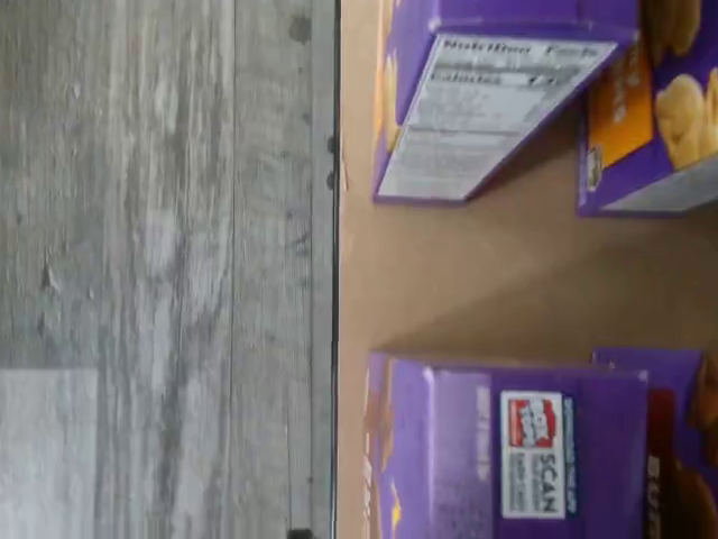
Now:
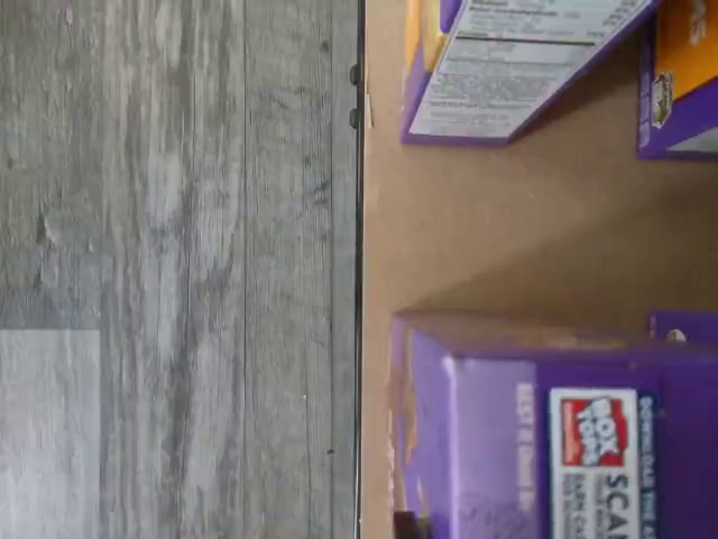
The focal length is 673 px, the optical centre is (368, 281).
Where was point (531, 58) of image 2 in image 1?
[471, 143]
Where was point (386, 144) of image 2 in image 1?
[359, 203]
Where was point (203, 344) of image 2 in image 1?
[193, 381]
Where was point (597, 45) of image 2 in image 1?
[521, 134]
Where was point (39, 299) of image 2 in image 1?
[42, 342]
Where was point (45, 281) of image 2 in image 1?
[48, 325]
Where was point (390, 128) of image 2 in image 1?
[363, 190]
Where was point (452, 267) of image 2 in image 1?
[417, 311]
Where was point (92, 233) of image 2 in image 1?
[93, 280]
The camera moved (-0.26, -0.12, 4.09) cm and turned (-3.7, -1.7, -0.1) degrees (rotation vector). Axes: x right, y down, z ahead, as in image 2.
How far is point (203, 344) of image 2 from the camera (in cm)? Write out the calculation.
Match in image 1: (193, 381)
Lens distortion: small
With the camera's turn undone = (193, 381) rotated by (3.7, 1.7, 0.1) degrees = (215, 336)
Parallax in x = 215 - 203 = 12 px
Pixels from centre = 215 - 368 = -153 px
Depth = (focal length * move right - pixels from centre * move ahead) / parallax = (673 * (-0.26) - (-153) * 4.09) / 12 = (-174.98 - (-625.77)) / 12 = 450.79 / 12 = 37.6 cm
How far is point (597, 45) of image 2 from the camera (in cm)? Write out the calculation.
Match in image 1: (521, 134)
Lens distortion: small
With the camera's turn undone = (521, 134) rotated by (3.7, 1.7, 0.1) degrees = (545, 87)
Parallax in x = 545 - 597 = -52 px
Pixels from centre = 545 - 368 = 177 px
Depth = (focal length * move right - pixels from centre * move ahead) / parallax = (673 * (-0.26) - 177 * 4.09) / (-52) = (-174.98 - 723.93) / (-52) = -898.91 / (-52) = 17.3 cm
